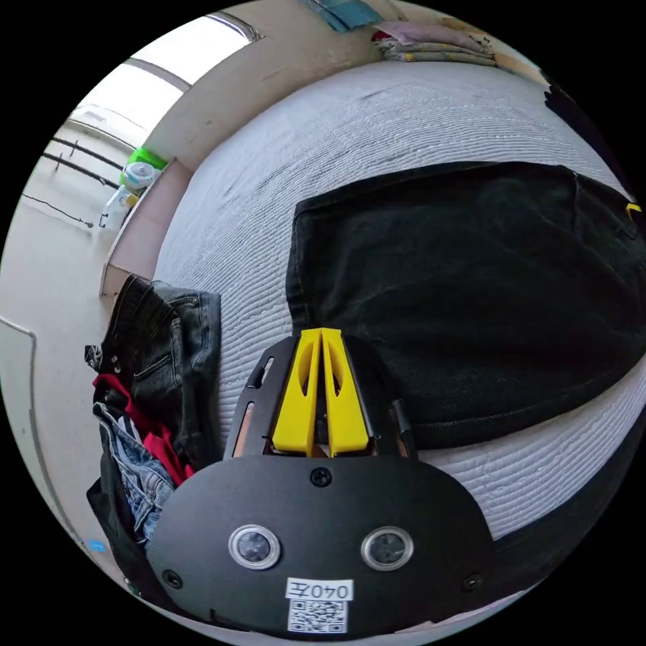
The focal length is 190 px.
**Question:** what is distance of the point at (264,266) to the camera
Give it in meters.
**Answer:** 0.309m from the camera.

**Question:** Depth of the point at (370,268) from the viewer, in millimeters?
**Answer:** It's about 201mm away.

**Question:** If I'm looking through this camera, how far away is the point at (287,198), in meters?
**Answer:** The camera is 0.328m from the point at (287,198).

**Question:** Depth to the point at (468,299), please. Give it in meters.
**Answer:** The depth is 0.142m.

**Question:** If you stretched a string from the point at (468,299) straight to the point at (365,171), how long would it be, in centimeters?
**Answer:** Straight line: 27.0cm.

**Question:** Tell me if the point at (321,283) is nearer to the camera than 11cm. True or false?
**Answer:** False

